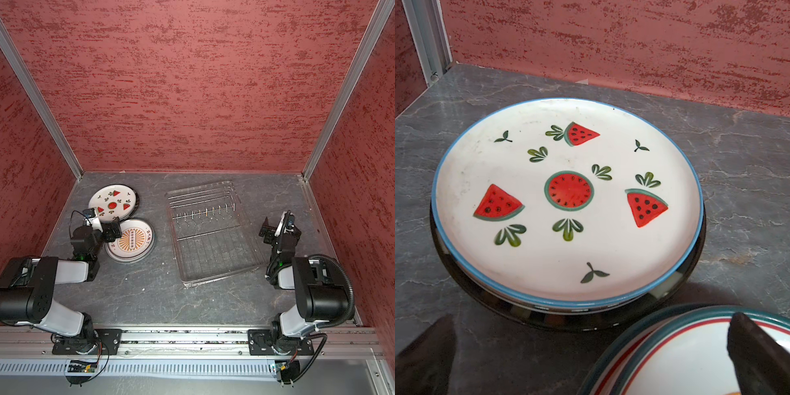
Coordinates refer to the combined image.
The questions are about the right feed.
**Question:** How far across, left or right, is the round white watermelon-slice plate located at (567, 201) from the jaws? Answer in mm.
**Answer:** 17 millimeters left.

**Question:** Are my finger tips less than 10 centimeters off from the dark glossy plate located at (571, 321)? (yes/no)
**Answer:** Yes.

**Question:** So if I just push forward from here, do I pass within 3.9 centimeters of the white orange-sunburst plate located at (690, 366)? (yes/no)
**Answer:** No.

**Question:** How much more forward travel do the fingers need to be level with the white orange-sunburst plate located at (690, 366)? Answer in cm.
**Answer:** Around 3.0 centimeters.

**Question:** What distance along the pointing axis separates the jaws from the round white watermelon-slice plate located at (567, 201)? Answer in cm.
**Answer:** Around 12.3 centimeters.

